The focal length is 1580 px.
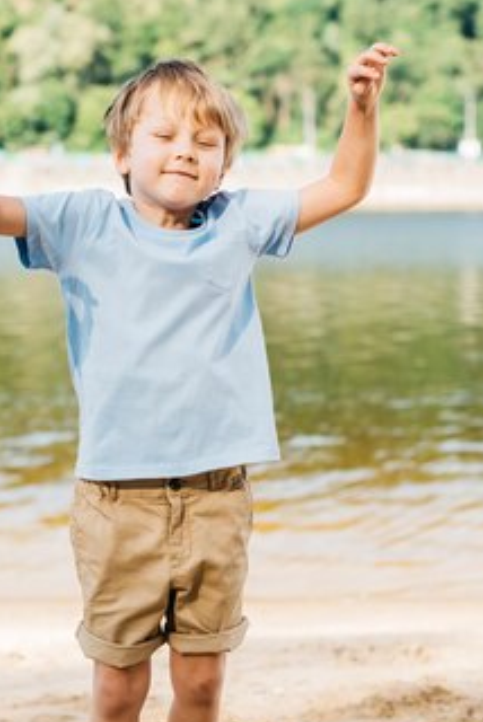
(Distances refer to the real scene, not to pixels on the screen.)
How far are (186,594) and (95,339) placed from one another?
559 millimetres

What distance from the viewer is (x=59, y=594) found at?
8.58 meters

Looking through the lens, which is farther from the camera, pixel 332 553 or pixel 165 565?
pixel 332 553

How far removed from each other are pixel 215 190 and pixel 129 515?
0.73 m

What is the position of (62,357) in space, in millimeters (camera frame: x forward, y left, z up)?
(21280, 2421, 46)

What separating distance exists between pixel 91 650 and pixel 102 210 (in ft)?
3.01

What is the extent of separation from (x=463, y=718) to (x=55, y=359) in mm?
16337

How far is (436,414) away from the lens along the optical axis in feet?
50.7

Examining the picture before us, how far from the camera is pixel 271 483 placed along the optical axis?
11520 mm

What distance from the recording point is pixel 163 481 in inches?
127

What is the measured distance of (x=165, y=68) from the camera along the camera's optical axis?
3.35 m

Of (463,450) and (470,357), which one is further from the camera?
(470,357)

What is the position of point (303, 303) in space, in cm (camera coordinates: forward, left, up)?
(3194, -125, 116)

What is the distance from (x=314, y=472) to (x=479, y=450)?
1.87 m

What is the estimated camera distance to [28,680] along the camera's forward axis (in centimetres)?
603

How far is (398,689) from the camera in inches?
217

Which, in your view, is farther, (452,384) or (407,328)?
(407,328)

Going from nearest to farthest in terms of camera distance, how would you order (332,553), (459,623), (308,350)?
(459,623)
(332,553)
(308,350)

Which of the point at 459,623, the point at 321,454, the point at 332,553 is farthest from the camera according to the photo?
the point at 321,454

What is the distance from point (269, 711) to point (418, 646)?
138 cm

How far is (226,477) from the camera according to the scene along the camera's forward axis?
3266 mm

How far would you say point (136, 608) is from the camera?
10.5ft

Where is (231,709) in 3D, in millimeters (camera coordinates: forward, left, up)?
(5248, 34, -1165)
